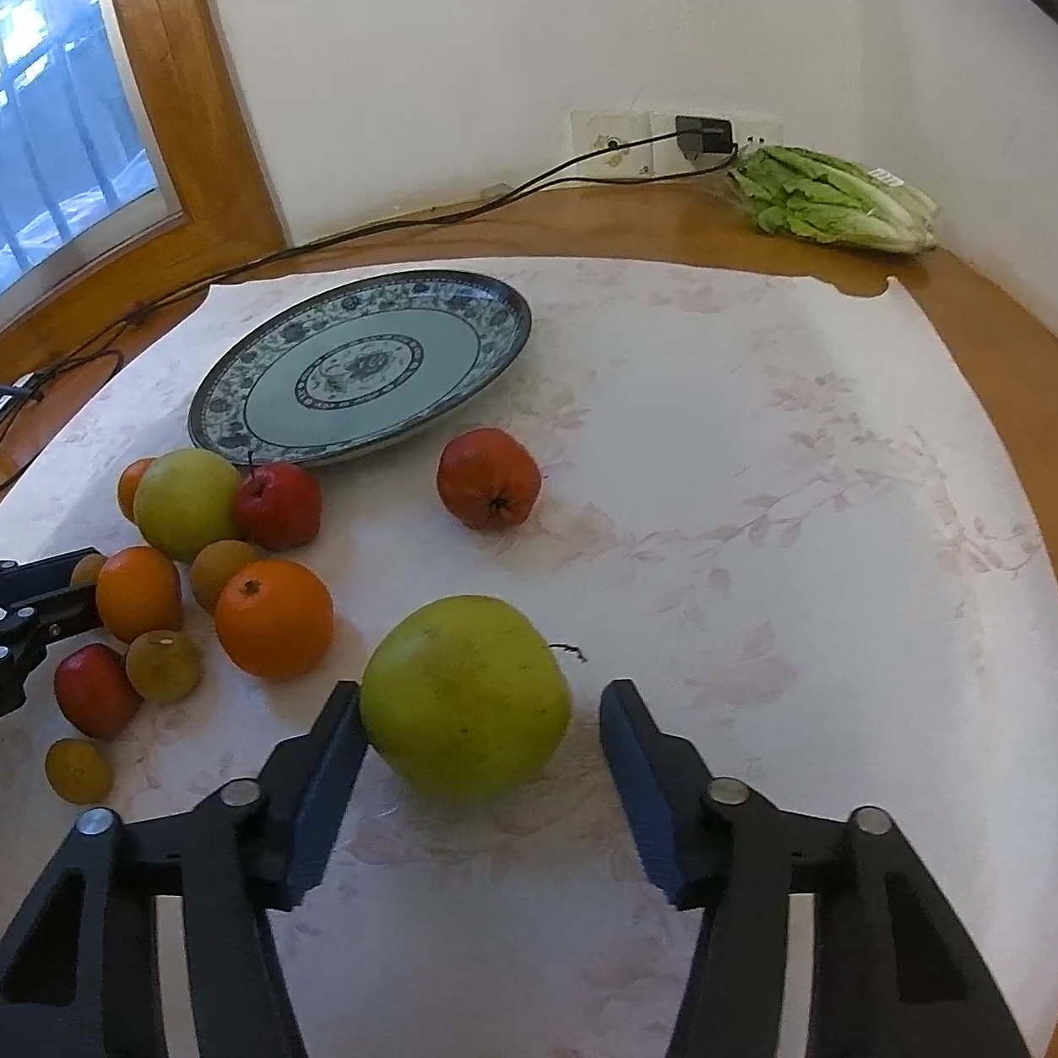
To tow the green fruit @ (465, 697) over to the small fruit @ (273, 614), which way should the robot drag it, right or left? Left
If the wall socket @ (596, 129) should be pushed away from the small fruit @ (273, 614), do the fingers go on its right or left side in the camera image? Left
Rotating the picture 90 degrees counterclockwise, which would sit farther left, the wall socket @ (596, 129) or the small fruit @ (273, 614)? The wall socket
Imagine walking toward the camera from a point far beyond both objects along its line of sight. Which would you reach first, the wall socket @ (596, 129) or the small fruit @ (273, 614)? The wall socket
